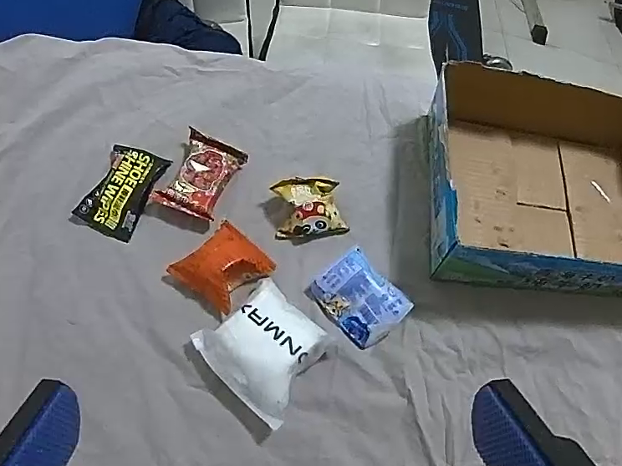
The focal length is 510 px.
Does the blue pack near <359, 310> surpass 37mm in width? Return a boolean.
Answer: true
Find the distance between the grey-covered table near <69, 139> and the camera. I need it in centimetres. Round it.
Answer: In camera coordinates, the grey-covered table near <69, 139> has a depth of 64cm.
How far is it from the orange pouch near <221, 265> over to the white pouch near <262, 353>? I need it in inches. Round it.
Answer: The actual distance between the orange pouch near <221, 265> and the white pouch near <262, 353> is close to 4in.
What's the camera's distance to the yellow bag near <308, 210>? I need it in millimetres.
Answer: In this image, the depth of the yellow bag near <308, 210> is roughly 563mm.
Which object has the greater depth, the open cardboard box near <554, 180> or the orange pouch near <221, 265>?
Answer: From the camera's viewpoint, the farther of the open cardboard box near <554, 180> and the orange pouch near <221, 265> is the open cardboard box.
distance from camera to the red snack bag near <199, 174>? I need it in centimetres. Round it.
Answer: In camera coordinates, the red snack bag near <199, 174> has a depth of 60cm.
